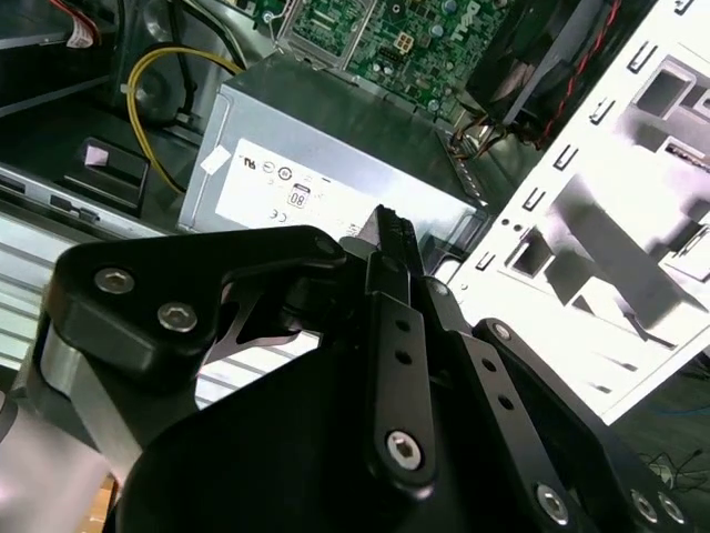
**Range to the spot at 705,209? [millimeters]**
I'd say 364 millimeters.

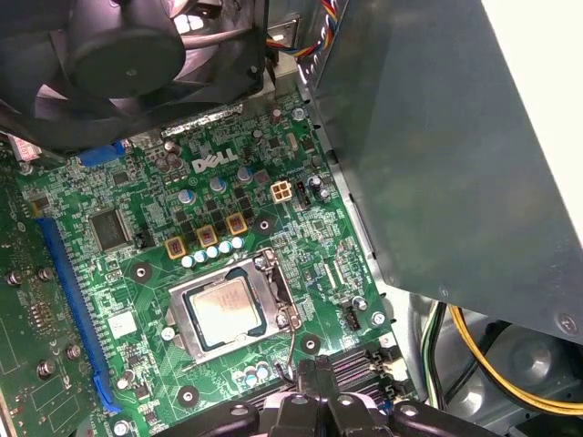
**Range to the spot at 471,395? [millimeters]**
I'd say 228 millimeters.

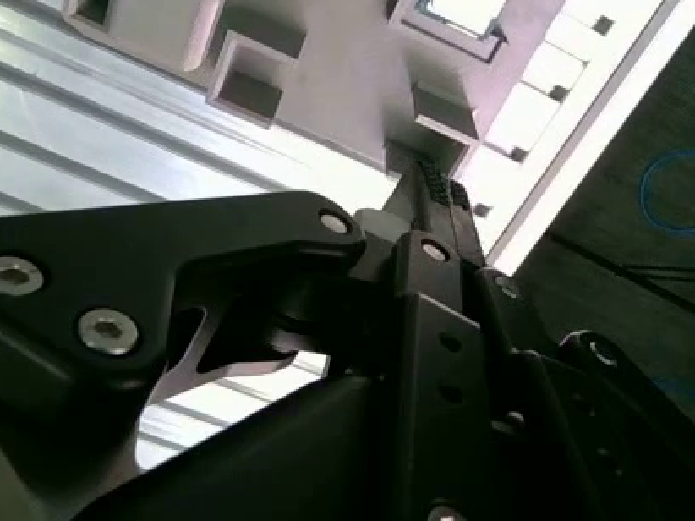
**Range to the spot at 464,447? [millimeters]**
I'd say 78 millimeters.

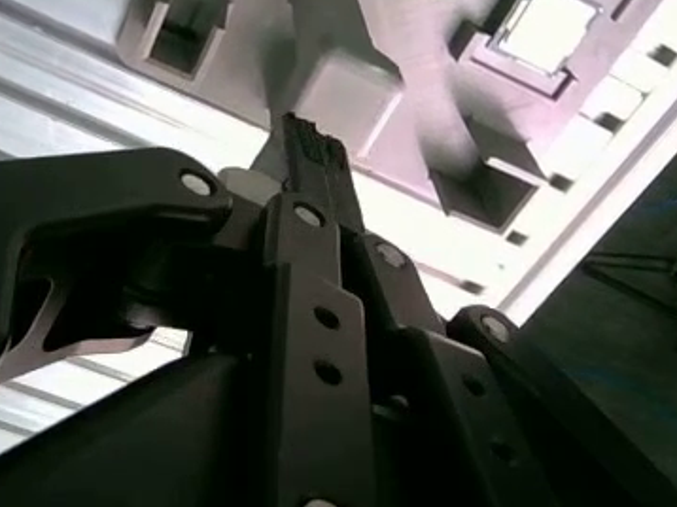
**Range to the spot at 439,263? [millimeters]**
I'd say 442 millimeters.

